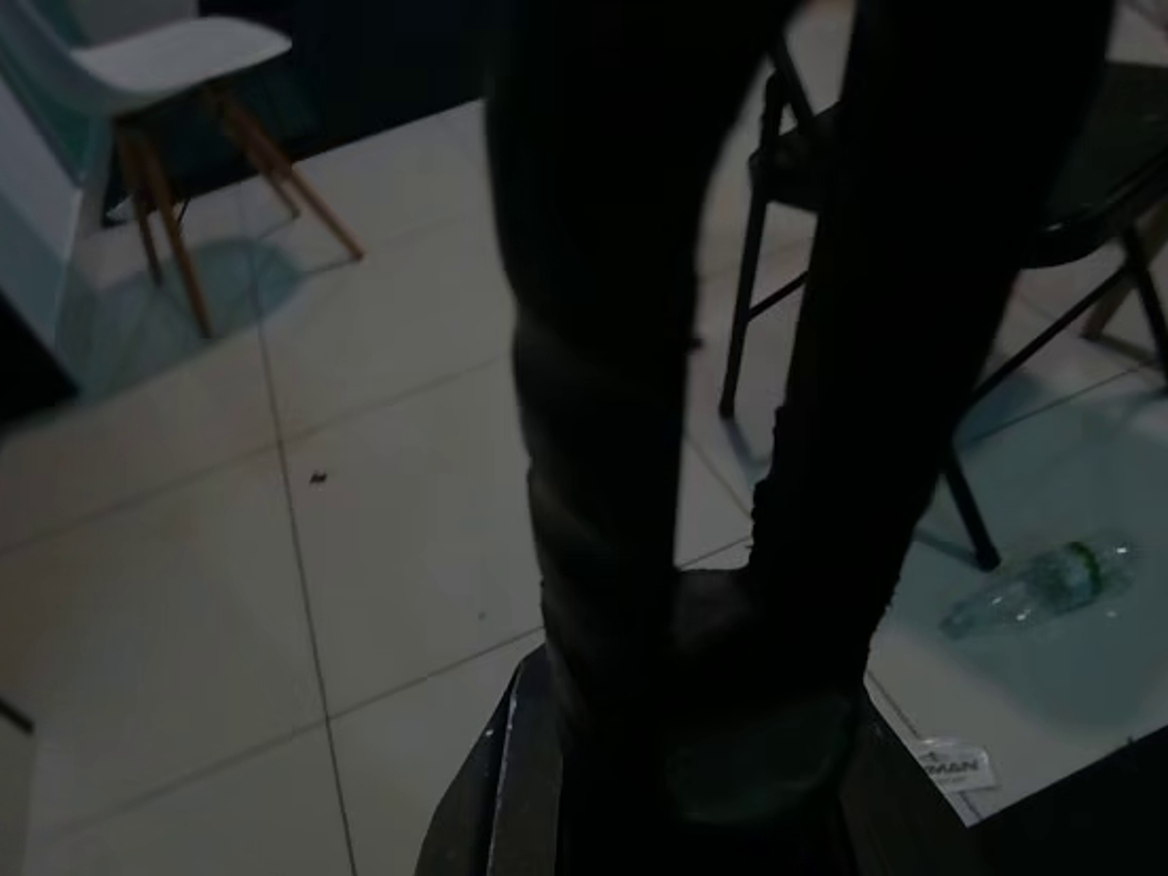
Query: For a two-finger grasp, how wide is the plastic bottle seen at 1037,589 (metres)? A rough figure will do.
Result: 0.07 m
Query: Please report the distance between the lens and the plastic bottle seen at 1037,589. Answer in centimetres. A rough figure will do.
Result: 88 cm
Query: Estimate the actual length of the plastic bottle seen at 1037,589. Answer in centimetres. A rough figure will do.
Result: 22 cm
